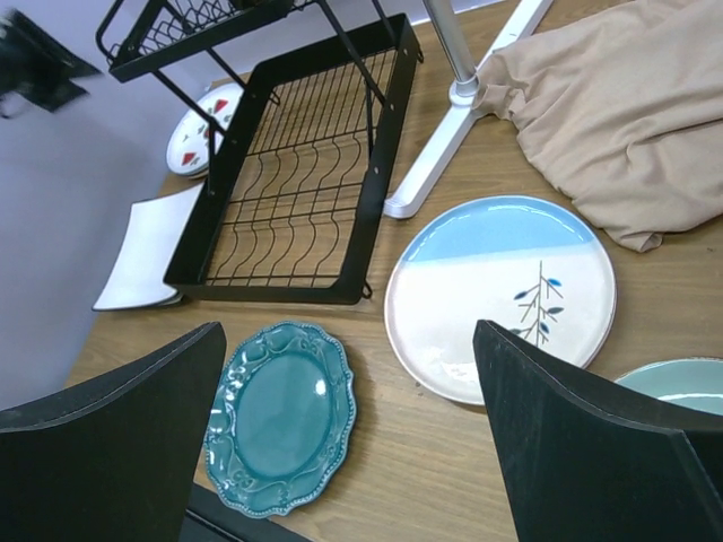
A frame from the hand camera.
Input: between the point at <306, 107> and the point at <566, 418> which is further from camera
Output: point at <306, 107>
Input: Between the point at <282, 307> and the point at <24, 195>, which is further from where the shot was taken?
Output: point at <24, 195>
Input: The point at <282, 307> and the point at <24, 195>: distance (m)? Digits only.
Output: 0.494
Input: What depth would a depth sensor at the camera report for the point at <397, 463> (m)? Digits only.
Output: 0.407
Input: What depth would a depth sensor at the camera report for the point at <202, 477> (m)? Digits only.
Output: 0.512
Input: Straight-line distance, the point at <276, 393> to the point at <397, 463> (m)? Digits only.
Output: 0.164
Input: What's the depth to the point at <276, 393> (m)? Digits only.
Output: 0.499
